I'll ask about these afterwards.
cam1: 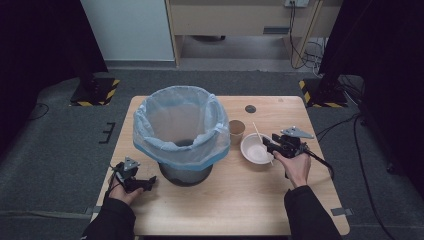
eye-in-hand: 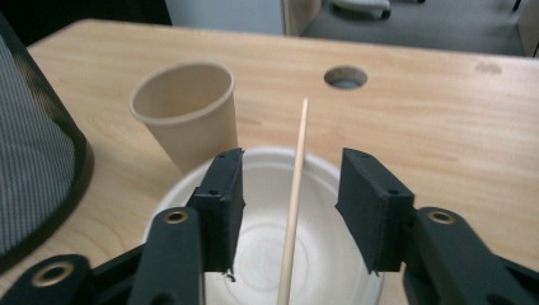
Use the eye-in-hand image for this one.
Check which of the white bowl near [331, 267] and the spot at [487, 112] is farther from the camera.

the spot at [487, 112]

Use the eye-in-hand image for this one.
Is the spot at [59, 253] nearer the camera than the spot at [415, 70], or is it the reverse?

the spot at [59, 253]

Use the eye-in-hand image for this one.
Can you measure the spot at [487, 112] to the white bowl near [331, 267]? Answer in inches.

around 8.7 inches

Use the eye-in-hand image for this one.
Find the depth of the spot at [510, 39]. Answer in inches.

around 56.7 inches

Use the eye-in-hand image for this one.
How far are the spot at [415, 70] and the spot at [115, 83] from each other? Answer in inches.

around 15.3 inches

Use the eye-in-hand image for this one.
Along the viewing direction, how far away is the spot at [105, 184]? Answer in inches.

around 10.1 inches

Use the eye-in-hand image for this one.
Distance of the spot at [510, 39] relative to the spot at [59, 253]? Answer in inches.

around 78.7 inches

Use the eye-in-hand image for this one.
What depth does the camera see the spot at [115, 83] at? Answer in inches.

around 14.9 inches

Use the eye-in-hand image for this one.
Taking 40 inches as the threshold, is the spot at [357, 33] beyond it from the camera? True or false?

true

